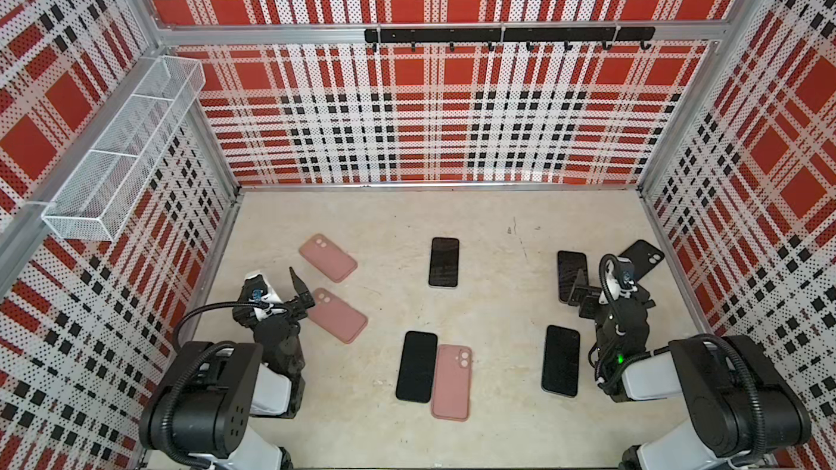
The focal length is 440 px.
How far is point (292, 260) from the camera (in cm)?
108.0
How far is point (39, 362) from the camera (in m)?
0.646
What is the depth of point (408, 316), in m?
0.982
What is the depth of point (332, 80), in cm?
102.4
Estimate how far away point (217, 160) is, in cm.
115.4
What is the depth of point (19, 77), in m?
0.620
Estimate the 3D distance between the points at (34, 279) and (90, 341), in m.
0.159
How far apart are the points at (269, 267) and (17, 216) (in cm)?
51.8
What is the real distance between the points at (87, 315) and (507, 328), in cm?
78.4
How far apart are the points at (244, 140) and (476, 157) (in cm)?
63.0
